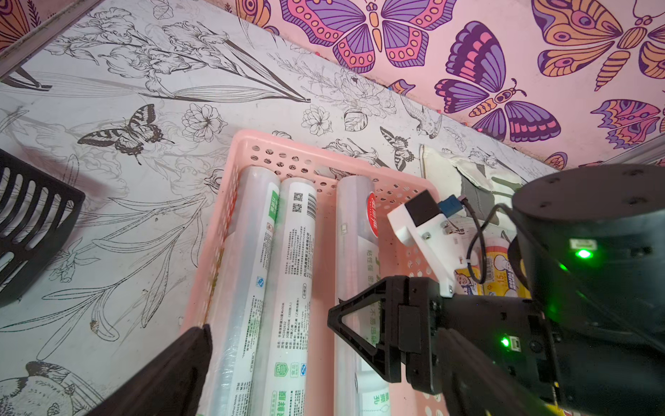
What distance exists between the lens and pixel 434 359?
0.508ft

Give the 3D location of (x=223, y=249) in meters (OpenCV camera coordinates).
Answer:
(-0.107, 0.038, 0.231)

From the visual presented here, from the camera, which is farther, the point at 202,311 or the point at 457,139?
the point at 457,139

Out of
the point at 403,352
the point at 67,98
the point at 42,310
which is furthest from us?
the point at 67,98

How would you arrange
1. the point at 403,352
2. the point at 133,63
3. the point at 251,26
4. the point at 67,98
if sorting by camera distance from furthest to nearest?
the point at 251,26 → the point at 133,63 → the point at 67,98 → the point at 403,352

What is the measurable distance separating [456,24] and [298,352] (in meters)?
0.559

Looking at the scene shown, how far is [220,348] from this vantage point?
0.629ft

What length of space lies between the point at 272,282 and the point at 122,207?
17.7 cm

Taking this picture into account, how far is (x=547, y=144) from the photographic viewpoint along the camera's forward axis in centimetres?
63.7

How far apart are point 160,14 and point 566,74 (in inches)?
29.98

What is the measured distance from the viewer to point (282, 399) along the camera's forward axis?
0.192 meters

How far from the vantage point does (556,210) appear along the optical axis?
4.43 inches

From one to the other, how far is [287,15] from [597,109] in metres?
0.695

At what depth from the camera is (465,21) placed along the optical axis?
0.444m

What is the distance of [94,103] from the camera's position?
280mm

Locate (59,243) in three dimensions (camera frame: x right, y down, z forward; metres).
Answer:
(-0.242, 0.029, 0.203)

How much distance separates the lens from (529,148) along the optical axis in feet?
2.135

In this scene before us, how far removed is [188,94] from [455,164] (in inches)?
18.73

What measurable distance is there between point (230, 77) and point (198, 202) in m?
0.212

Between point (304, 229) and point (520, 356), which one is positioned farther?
point (304, 229)

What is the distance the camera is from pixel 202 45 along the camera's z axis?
1.255ft

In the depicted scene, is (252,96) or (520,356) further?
(252,96)

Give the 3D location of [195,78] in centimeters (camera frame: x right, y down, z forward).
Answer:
(-20.5, -18.0, 34.8)
